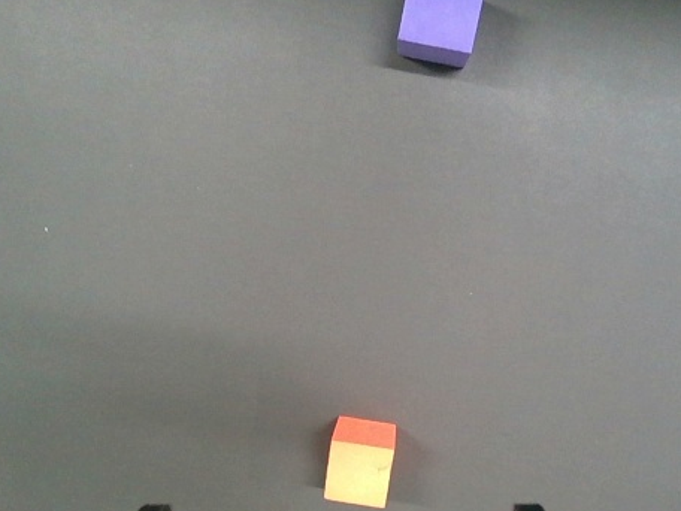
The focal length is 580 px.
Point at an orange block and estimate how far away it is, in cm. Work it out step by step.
Location: (363, 444)
Endpoints: (353, 502), (367, 420)
Size in the image = √((367 - 353)² + (502 - 420)²) = 83 px
Real size ≈ 8.1 cm
Depth = focal length · real size / size in the image = 580 · 8.1 / 83 = 56.6 cm
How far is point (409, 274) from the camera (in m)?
0.56
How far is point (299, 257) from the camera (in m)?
0.56
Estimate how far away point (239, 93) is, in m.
0.54
